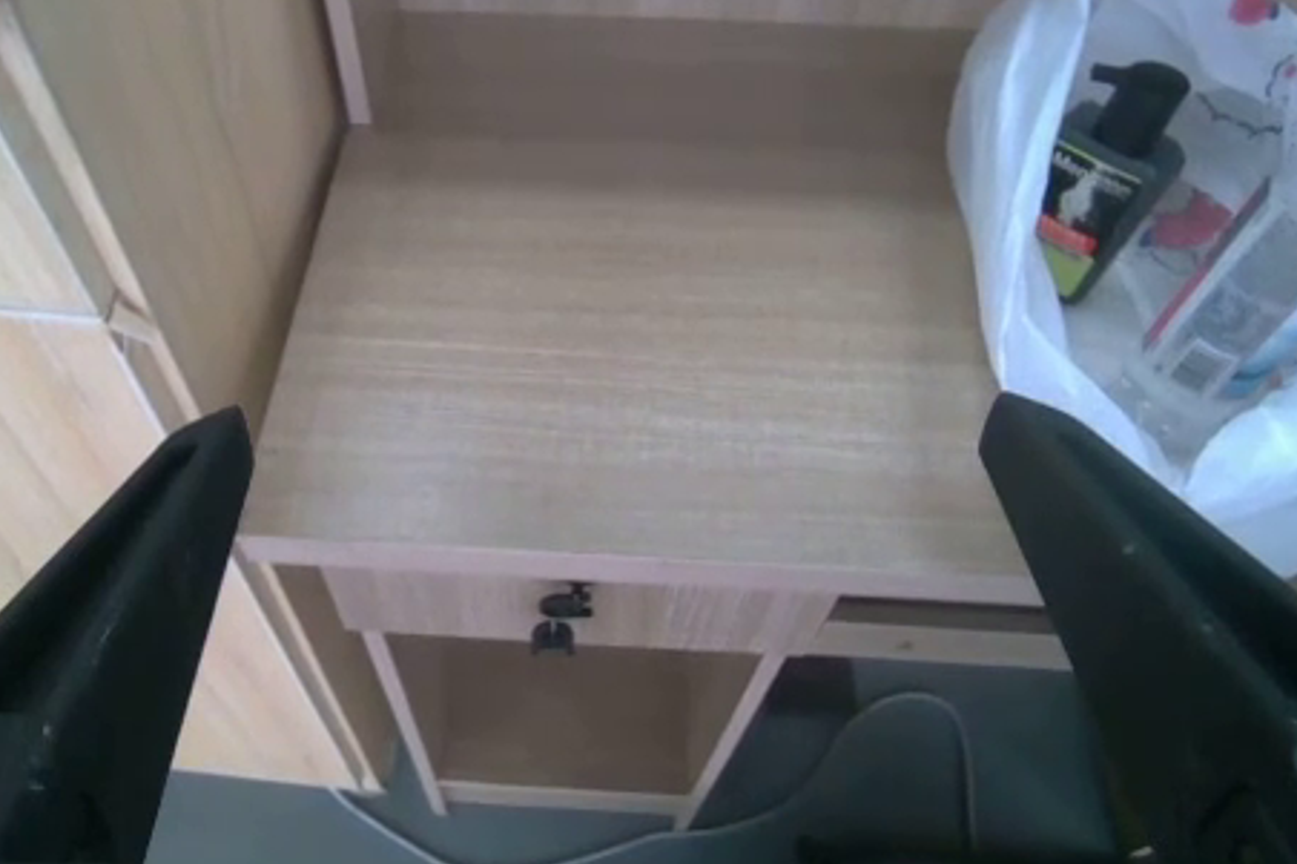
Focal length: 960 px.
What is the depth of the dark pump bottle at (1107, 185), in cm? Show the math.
Physical span ≈ 13.3 cm
Edges: (1070, 299), (1149, 62)
Span in the image = √((1149 - 1070)² + (299 - 62)²) = 250 px
Distance = focal length × physical span / span in the image = 960 × 13.3 / 250 = 51.1 cm
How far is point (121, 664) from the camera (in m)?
0.090
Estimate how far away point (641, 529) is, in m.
0.480
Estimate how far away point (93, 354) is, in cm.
43.3
